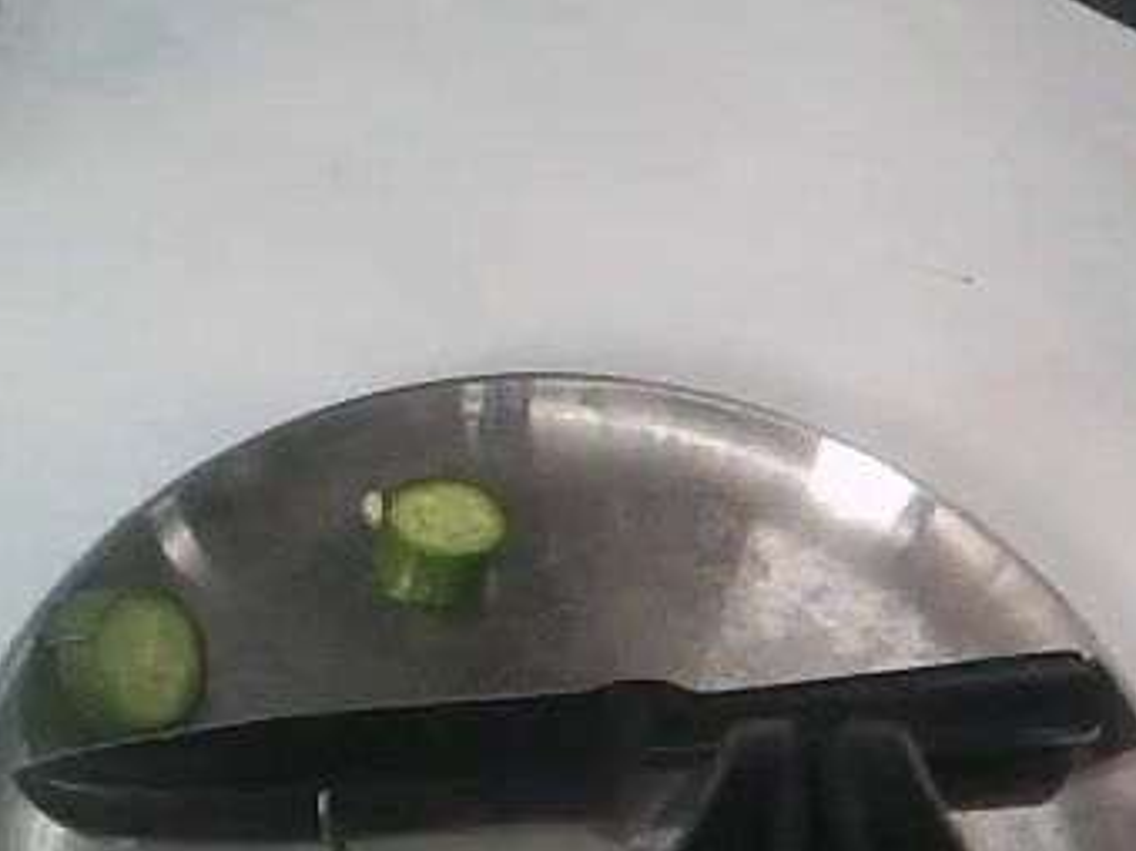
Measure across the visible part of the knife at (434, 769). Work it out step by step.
Physical size ≈ 24.2 cm
Endpoints: (29, 797), (1122, 722)
Size in pixels = sqrt((1122 - 29)^2 + (797 - 722)^2) = 1096 px
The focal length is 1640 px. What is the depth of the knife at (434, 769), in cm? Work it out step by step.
Distance = focal length * physical size / size in pixels = 1640 * 24.2 / 1096 = 36.2 cm
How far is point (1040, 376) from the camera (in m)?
0.512
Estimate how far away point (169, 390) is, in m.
0.416
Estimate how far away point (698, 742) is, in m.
0.376
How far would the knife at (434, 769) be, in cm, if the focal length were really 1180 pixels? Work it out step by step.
Distance = focal length * physical size / size in pixels = 1180 * 24.2 / 1096 = 26.1 cm
